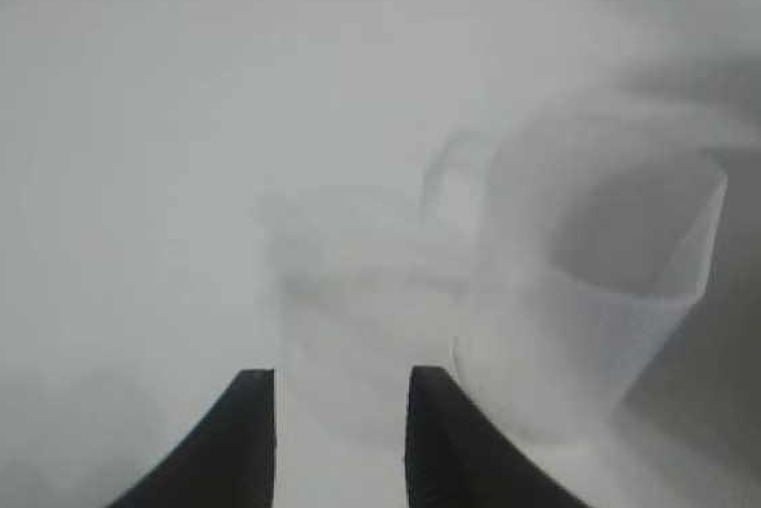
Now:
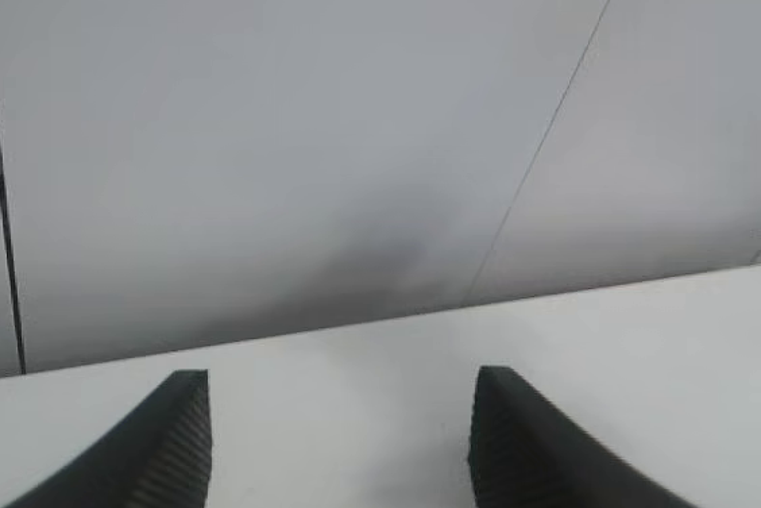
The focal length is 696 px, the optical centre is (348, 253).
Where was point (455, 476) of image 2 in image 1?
[721, 99]
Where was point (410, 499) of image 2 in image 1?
[666, 111]
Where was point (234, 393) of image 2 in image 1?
[461, 36]
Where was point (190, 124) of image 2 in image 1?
out of view
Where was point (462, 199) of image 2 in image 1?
out of view
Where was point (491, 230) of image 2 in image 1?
out of view
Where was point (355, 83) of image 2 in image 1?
out of view
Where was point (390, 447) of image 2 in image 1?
[639, 76]
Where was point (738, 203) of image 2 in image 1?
out of view
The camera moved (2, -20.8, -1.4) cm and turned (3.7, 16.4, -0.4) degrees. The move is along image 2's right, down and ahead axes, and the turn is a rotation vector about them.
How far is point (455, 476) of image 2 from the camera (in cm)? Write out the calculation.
In image 1: (721, 99)
Lens distortion: small
With the camera's turn undone = (721, 99) rotated by (-3.7, -16.4, 0.4) degrees = (491, 160)
Shift in y = 160 - 476 = -316 px
Pixels from centre = 160 - 253 = -93 px
Depth = (focal length * move down - pixels from centre * move ahead) / shift = (696 * (-20.8) - (-93) * (-1.4)) / (-316) = (-14476.8 - 130.2) / (-316) = -14607 / (-316) = 46.2 cm
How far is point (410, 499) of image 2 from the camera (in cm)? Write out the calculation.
In image 1: (666, 111)
Lens distortion: small
With the camera's turn undone = (666, 111) rotated by (-3.7, -16.4, 0.4) degrees = (446, 168)
Shift in y = 168 - 499 = -331 px
Pixels from centre = 168 - 253 = -85 px
Depth = (focal length * move down - pixels from centre * move ahead) / shift = (696 * (-20.8) - (-85) * (-1.4)) / (-331) = (-14476.8 - 119) / (-331) = -14595.8 / (-331) = 44.1 cm
